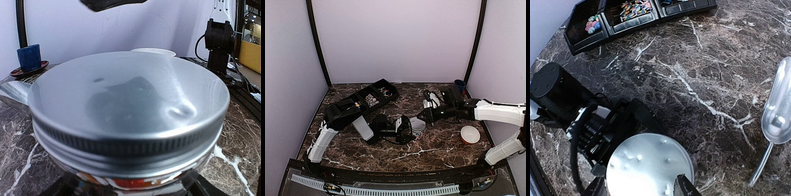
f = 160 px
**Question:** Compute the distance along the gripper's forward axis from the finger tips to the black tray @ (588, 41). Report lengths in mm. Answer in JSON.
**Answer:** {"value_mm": 327}

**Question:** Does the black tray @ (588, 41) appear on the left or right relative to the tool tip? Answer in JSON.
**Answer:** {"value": "left"}

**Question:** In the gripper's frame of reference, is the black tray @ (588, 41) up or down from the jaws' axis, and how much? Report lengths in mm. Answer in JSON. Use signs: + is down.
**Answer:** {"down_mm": -64}

